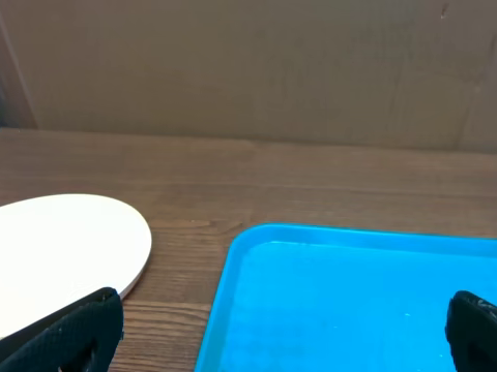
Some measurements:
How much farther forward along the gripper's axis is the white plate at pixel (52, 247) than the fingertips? That'd be 20.3 cm.
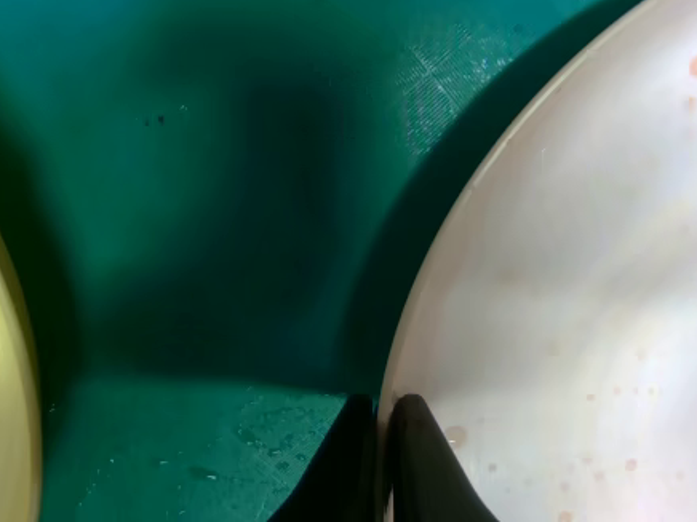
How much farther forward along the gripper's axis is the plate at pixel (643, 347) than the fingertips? That'd be 1.4 cm.
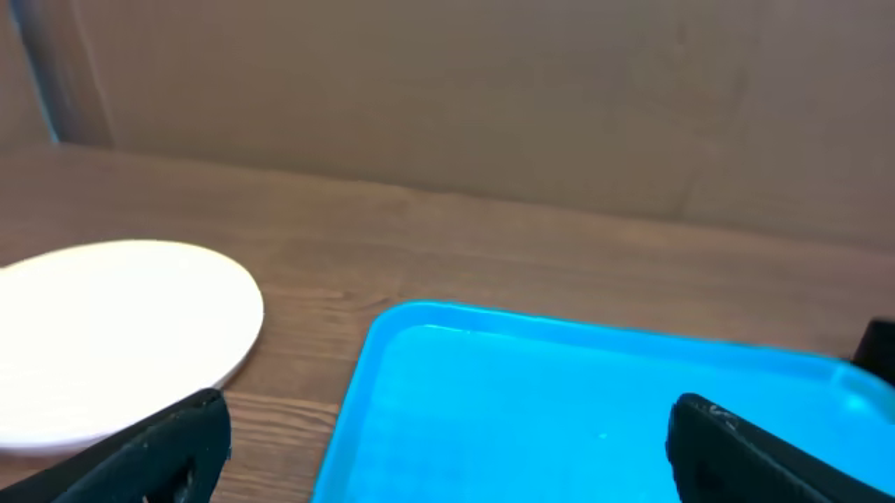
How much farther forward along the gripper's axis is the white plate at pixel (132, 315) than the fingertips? That'd be 20.6 cm.
